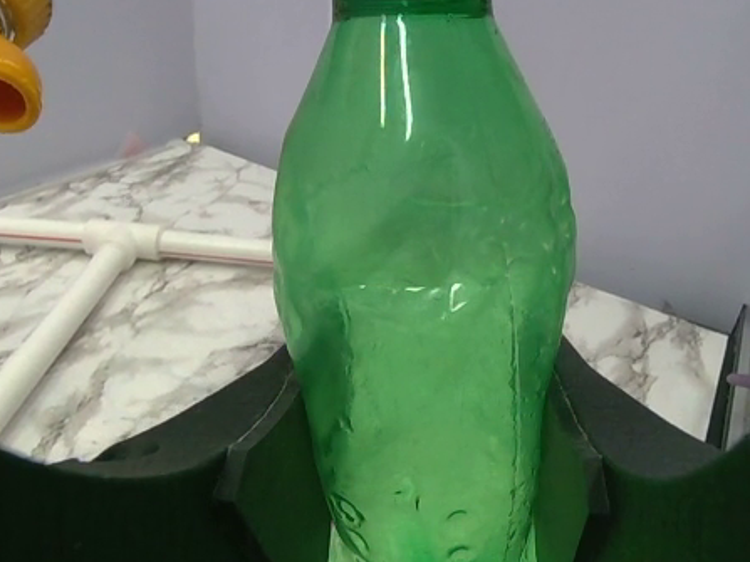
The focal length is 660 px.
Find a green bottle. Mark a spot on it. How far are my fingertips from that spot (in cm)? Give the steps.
Where the fingertips would meet: pixel (437, 328), depth ≈ 14.9 cm
Green bottle: pixel (425, 215), depth ≈ 9.3 cm
Forward = object depth - fingertip depth = 9.3 - 14.9 = -5.6 cm
Right of the fingertips ≈ 0.1 cm
Down from the fingertips ≈ -2.3 cm
Total distance = sqrt(forward^2 + right^2 + down^2) = sqrt((-5.6)^2 + 0.1^2 + (-2.3)^2) = 6.1 cm
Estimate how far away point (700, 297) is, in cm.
71.7
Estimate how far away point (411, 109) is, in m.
0.093
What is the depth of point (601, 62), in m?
0.662
